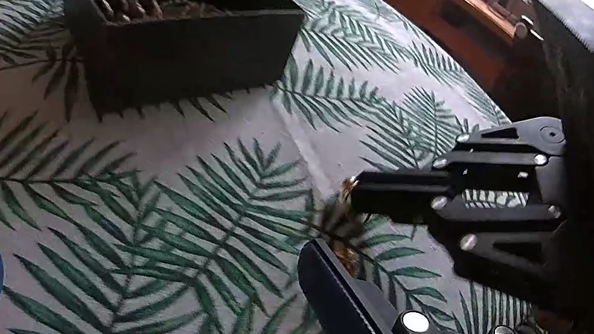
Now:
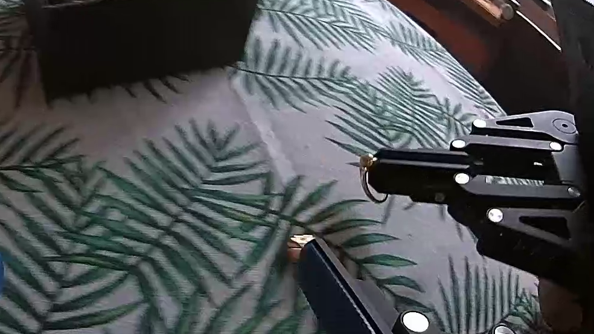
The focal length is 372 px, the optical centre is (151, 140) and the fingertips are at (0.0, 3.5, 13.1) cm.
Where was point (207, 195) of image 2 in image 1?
[257, 211]
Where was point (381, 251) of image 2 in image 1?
[409, 264]
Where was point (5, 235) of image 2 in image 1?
[64, 248]
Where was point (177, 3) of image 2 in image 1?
[226, 25]
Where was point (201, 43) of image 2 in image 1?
[245, 63]
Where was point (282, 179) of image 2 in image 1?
[322, 196]
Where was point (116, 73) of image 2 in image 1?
[164, 90]
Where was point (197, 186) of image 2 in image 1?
[246, 201]
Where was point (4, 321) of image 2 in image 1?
[66, 332]
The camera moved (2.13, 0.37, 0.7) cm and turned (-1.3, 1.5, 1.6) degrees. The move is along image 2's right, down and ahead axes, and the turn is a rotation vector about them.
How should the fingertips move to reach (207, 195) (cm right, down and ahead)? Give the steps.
Match in image 1: (257, 211)
Lens distortion: too large to triangulate
Depth ≈ 16.6 cm
Right of the camera = (x − centre x) × depth ÷ focal length = (207 − 151) × 16.6 ÷ 372 = 2.5 cm
Down from the camera = (y − centre y) × depth ÷ focal length = (195 − 140) × 16.6 ÷ 372 = 2.5 cm
From the fingertips = (right, down, depth) − fingertips = (2.5, 2.5, 16.6) − (0.0, 3.5, 13.1) = (2.5, -1.0, 3.5) cm
Between the fingers? no
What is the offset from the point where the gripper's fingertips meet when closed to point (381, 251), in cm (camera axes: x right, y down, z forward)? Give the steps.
Match in image 1: (409, 264)
Lens distortion: too large to triangulate
Depth ≈ 15.1 cm
Right of the camera ≈ 11.3 cm
Down from the camera ≈ 5.4 cm
From the fingertips = (right, down, depth) − fingertips = (11.3, 5.4, 15.1) − (0.0, 3.5, 13.1) = (11.3, 1.9, 2.0) cm
Between the fingers? no
